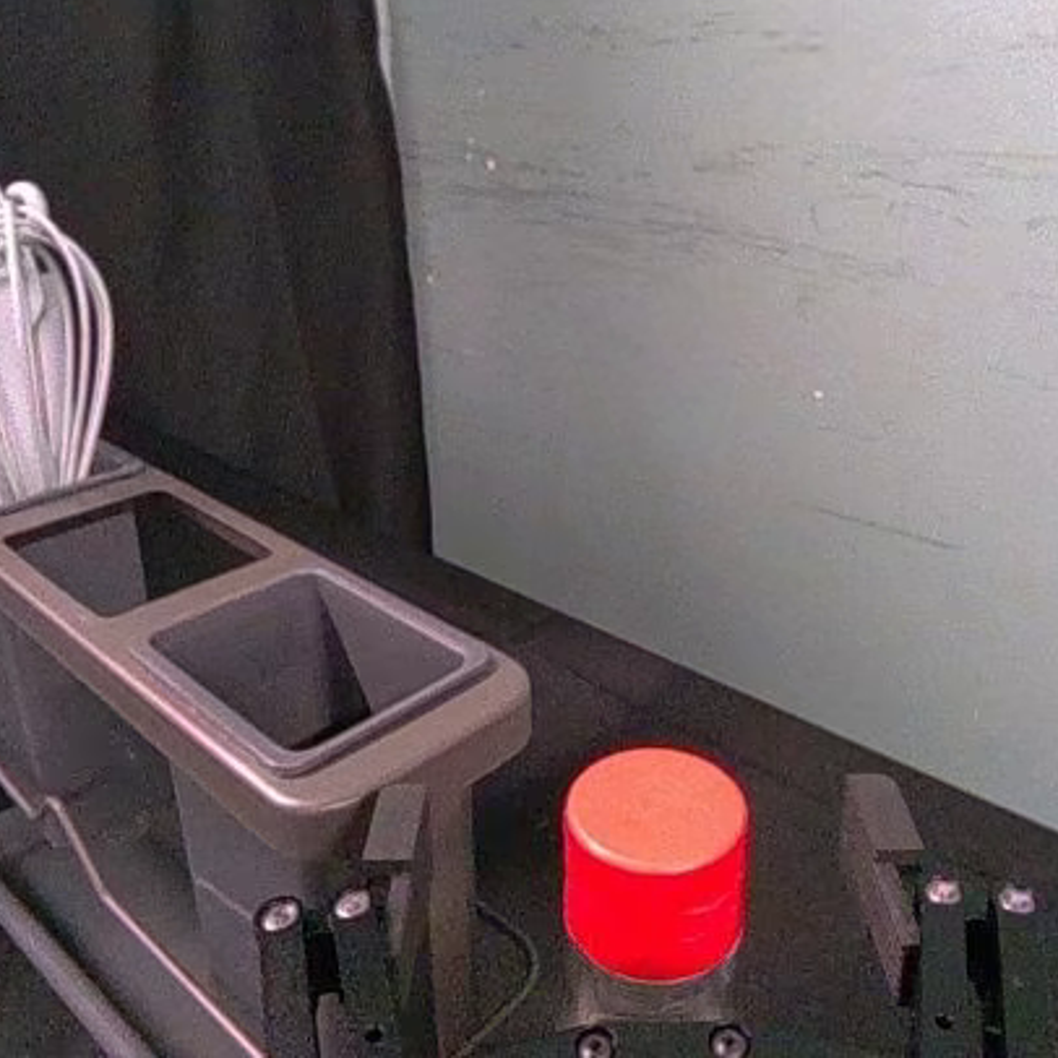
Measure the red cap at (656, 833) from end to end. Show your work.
Real span ≈ 3.5 cm
Edges: (656, 749), (656, 981)
Apparent span = 981 - 749 = 232 px
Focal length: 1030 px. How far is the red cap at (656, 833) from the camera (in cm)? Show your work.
Depth = focal length · real span / apparent span = 1030 · 3.5 / 232 = 15.5 cm
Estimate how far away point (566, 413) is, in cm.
90.9
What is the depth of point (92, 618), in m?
0.233
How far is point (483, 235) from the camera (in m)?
0.914
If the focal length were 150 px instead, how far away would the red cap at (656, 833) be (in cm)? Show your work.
Depth = focal length · real span / apparent span = 150 · 3.5 / 232 = 2.3 cm
